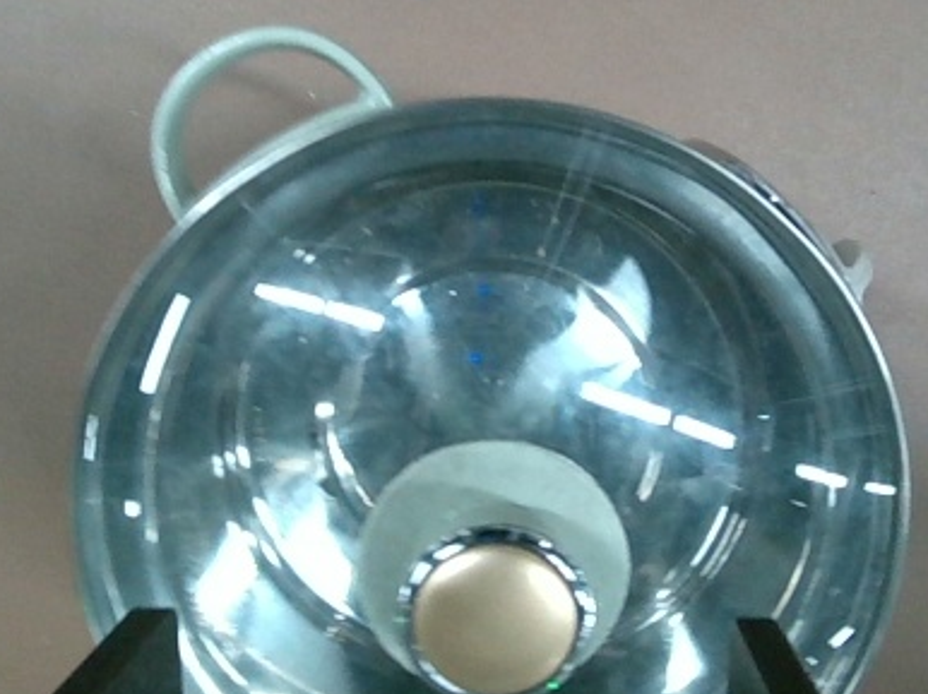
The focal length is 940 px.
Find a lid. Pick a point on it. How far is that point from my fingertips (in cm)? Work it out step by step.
Where the fingertips would meet: pixel (456, 667), depth ≈ 16.4 cm
Lid: pixel (424, 507), depth ≈ 22.0 cm
Ahead = object depth − fingertip depth = 22.0 − 16.4 = 5.6 cm
Right of the fingertips ≈ -1.1 cm
Down from the fingertips ≈ -1.7 cm
Total distance = √(ahead² + right² + down²) = √(5.6² + (-1.1)² + (-1.7)²) = 6.0 cm
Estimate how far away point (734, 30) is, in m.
0.38
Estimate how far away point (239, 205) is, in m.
0.25
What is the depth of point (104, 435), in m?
0.26
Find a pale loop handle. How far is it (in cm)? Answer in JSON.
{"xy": [275, 39], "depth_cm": 26.1}
